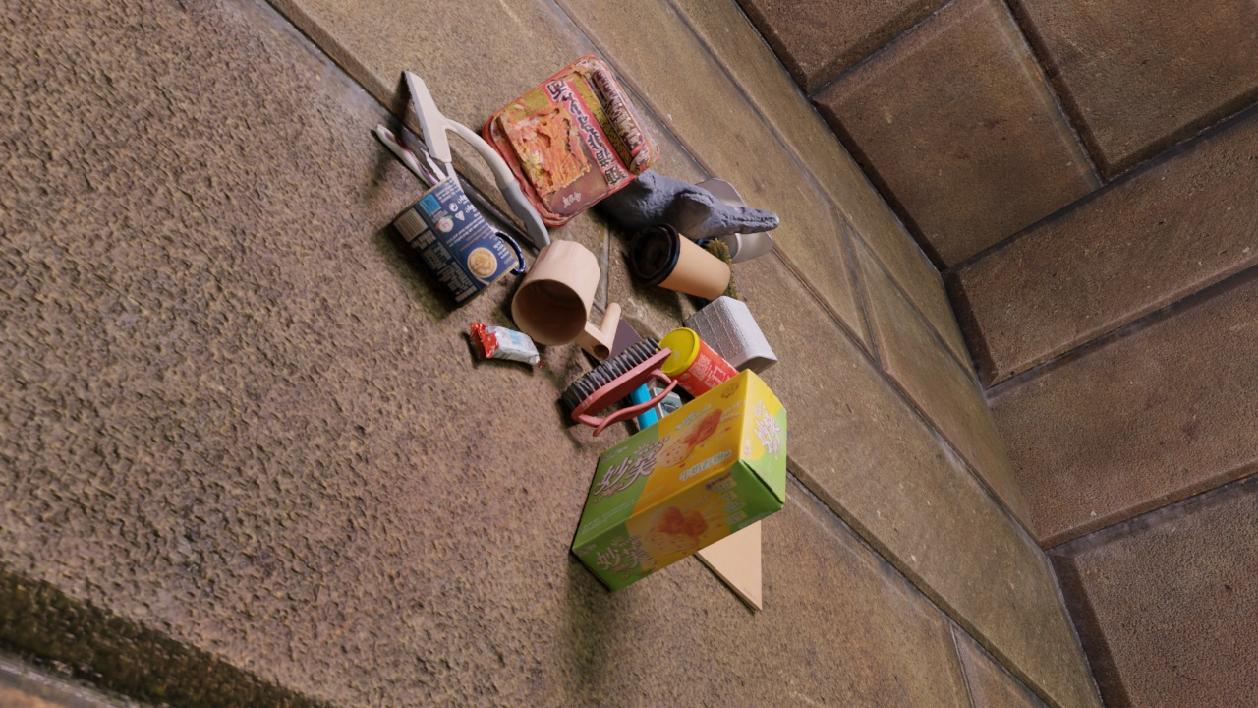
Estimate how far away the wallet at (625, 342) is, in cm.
113.1
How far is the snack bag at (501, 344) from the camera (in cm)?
93.4
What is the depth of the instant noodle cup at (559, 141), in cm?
116.1
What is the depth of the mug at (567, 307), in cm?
101.7
